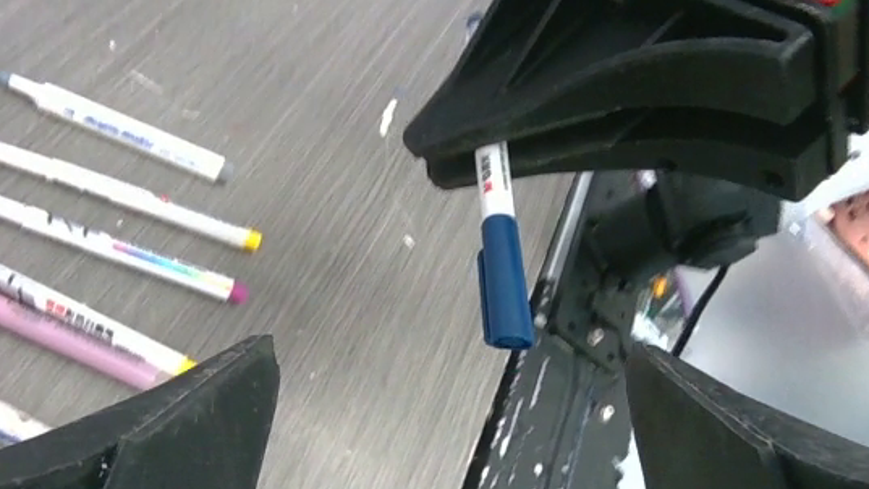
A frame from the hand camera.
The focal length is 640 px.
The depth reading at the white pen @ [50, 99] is 0.298 meters.
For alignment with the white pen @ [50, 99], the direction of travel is left.
